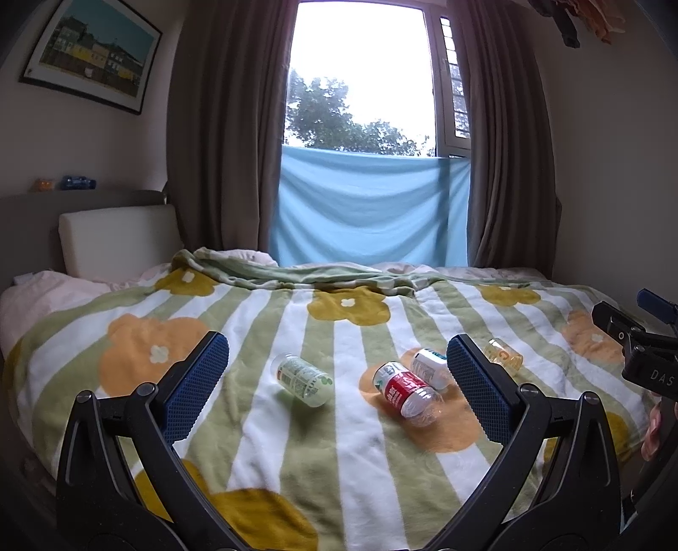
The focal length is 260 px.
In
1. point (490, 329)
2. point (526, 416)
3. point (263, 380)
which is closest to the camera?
point (526, 416)

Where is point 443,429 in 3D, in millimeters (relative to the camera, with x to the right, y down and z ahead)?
(176, 260, 346)

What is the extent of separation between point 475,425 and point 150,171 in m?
1.56

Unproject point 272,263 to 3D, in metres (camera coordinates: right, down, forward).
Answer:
(-0.246, -0.025, 1.011)

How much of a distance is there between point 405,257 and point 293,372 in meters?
1.10

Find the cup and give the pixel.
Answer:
(504,355)

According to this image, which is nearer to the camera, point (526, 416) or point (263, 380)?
point (526, 416)

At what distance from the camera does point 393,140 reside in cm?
128.4

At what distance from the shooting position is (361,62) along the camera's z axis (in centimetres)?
115.4

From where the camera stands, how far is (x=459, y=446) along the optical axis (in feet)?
1.00

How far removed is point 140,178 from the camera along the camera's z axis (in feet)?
3.12

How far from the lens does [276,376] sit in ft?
1.48

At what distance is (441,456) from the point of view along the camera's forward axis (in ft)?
0.95

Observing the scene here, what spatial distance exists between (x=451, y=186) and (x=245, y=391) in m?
1.38

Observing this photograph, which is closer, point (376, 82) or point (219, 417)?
point (219, 417)

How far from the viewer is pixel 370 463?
11.27 inches

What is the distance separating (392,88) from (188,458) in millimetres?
1682

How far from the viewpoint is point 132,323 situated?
1.652 ft
